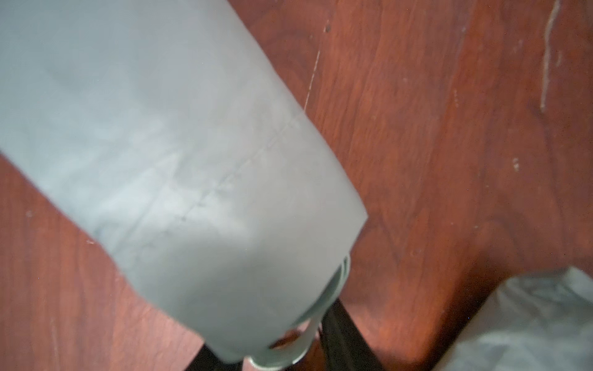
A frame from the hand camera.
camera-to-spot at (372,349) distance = 10.6 cm.
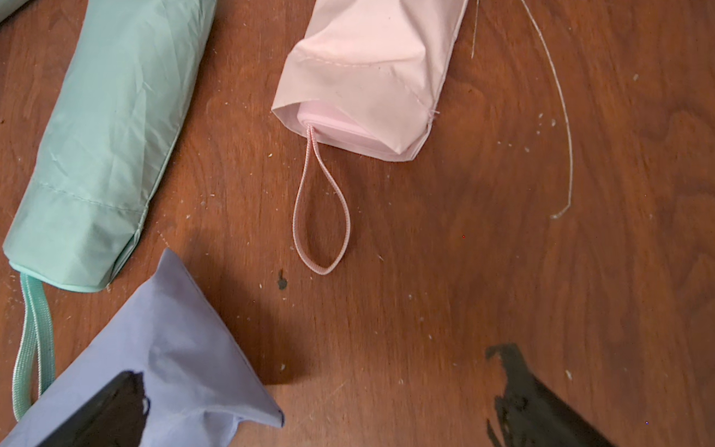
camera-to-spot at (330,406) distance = 16.9 cm.
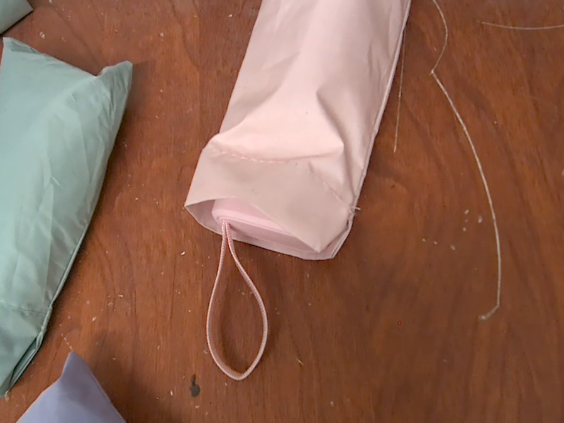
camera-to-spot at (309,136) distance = 17.6 cm.
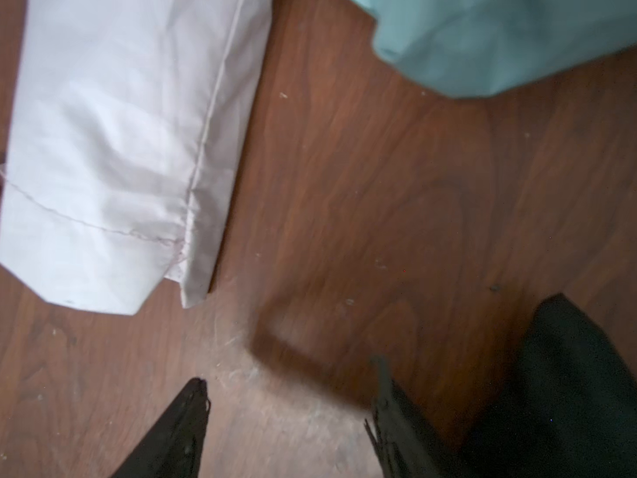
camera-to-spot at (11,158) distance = 8.1 cm.
